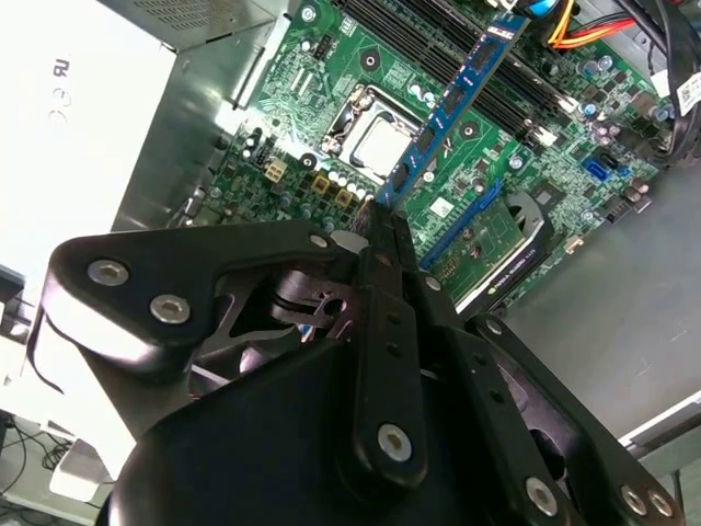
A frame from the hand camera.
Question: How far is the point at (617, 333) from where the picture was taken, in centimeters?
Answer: Approximately 25 centimeters

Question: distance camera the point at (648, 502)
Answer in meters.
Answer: Approximately 0.08 meters

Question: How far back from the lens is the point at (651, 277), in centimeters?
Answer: Approximately 25 centimeters

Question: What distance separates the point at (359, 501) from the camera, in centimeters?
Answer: Approximately 6 centimeters

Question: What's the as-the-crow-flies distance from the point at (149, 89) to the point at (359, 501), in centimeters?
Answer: Approximately 13 centimeters

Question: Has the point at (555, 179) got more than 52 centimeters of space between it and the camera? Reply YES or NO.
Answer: NO

